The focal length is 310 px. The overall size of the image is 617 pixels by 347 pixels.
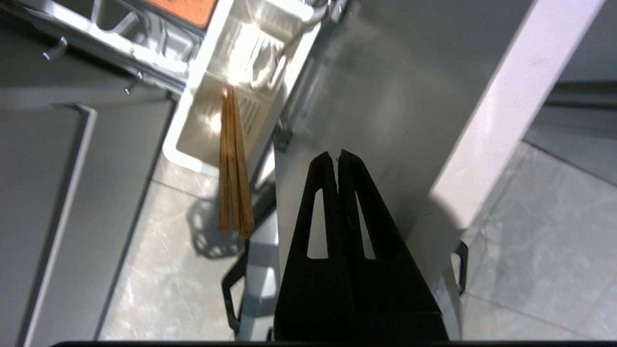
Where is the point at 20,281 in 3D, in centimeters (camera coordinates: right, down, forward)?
(-36.7, 13.2, 39.5)

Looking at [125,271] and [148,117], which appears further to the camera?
[125,271]

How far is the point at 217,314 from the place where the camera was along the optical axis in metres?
1.05

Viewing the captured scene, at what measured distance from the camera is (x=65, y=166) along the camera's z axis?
397 mm

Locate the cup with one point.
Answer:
(217, 120)

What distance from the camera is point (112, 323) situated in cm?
101.7

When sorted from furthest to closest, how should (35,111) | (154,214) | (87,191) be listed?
(154,214) > (87,191) > (35,111)

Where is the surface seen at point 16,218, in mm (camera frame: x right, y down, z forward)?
(-325, 45, 345)

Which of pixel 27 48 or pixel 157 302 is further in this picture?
pixel 157 302

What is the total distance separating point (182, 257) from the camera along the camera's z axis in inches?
38.17

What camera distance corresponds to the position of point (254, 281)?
717 mm

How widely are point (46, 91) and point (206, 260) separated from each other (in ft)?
2.38

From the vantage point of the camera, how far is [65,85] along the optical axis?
384 millimetres

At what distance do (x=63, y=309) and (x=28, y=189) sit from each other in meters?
0.35

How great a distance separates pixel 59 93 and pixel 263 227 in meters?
0.44

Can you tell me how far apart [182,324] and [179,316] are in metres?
0.03

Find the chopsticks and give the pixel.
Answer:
(232, 183)

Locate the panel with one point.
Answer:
(385, 111)

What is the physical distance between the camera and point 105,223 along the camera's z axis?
2.036ft

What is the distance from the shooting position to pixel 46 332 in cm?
54.2
